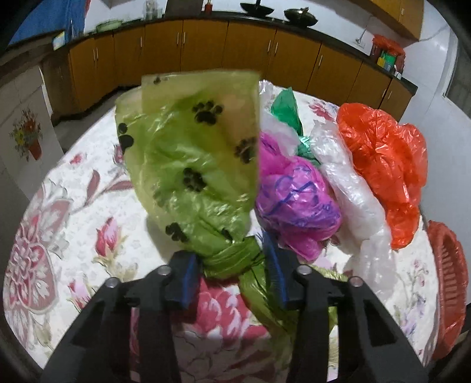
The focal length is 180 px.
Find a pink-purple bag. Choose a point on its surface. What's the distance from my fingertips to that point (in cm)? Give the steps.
Where the fingertips would meet: pixel (234, 239), depth ≈ 13.1 cm
Pink-purple bag: pixel (297, 203), depth ≈ 11.1 cm
Ahead = object depth - fingertip depth = 11.1 - 13.1 = -2.0 cm
Right of the fingertips ≈ 4.1 cm
Down from the fingertips ≈ -2.8 cm
Distance = √(ahead² + right² + down²) = √((-2.0)² + 4.1² + (-2.8)²) = 5.4 cm
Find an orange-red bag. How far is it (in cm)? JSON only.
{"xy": [386, 164], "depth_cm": 12.5}
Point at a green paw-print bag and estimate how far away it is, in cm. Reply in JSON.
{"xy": [194, 164], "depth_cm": 9.2}
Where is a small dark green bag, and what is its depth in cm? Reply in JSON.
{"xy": [287, 113], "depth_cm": 17.7}
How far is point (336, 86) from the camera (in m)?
1.20
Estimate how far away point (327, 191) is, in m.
0.12
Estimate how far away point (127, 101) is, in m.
0.08
